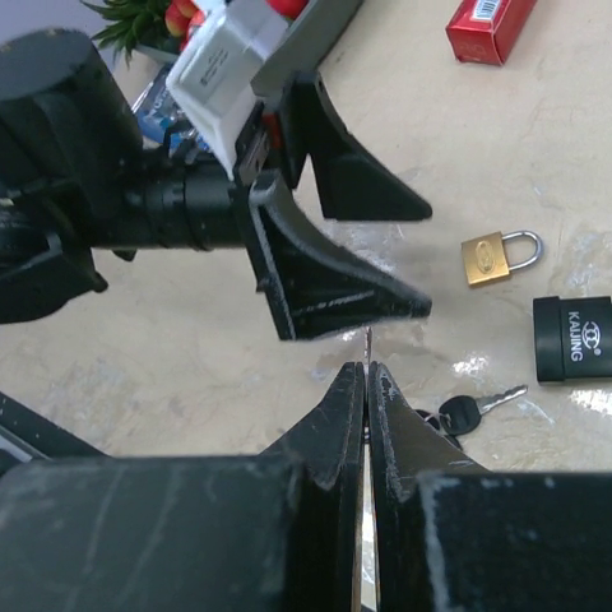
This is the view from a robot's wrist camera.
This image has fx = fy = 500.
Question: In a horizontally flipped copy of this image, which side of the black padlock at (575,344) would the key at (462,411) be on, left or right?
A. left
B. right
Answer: B

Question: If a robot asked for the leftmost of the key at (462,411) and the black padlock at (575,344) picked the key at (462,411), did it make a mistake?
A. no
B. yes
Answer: A

